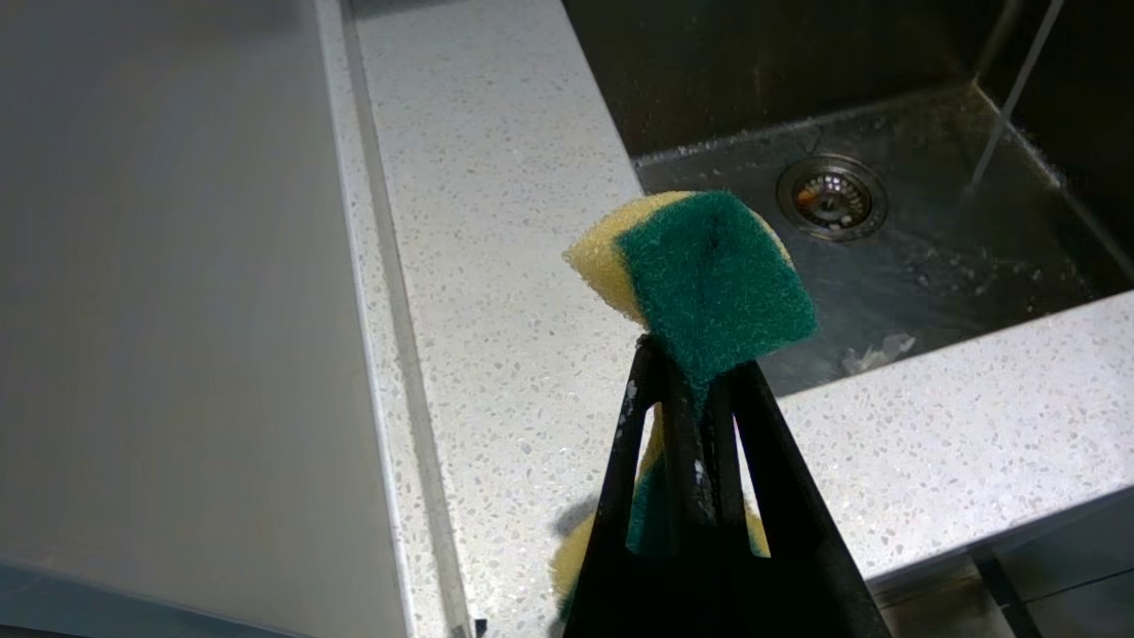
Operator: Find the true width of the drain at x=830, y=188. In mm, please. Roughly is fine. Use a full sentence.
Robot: To fit around the drain at x=830, y=188, the fingers should spread 116 millimetres.
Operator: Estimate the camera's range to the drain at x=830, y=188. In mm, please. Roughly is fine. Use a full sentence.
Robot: The distance from the camera to the drain at x=830, y=188 is 716 millimetres.
